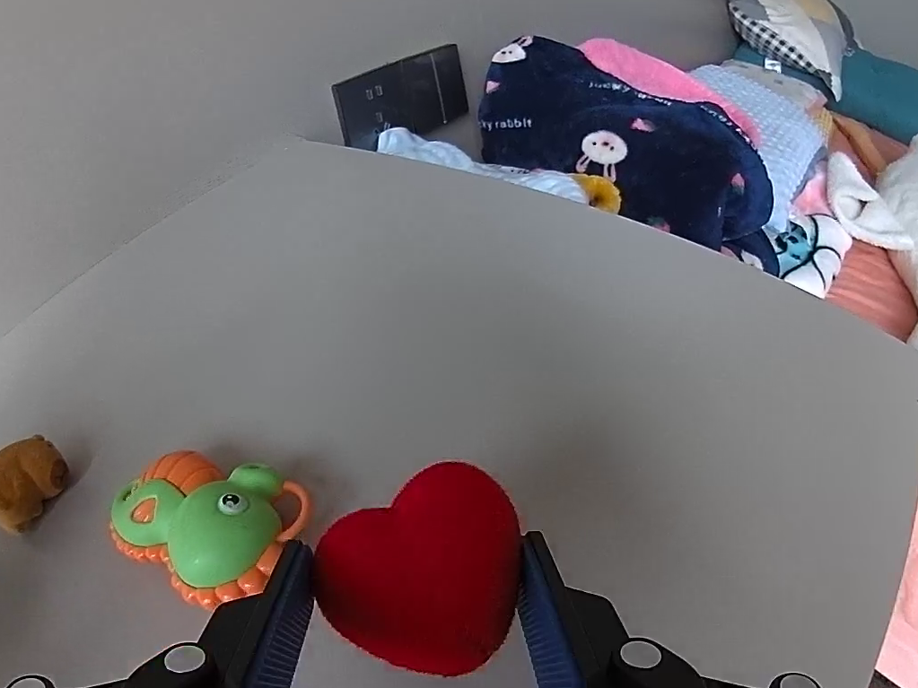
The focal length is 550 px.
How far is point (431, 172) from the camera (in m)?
0.352
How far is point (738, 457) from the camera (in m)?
0.177
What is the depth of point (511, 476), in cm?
18.9
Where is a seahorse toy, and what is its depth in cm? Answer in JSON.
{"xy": [212, 526], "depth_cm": 16.1}
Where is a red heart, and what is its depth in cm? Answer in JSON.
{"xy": [415, 579], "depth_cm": 10.6}
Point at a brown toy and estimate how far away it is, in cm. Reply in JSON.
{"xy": [27, 474], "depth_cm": 19.7}
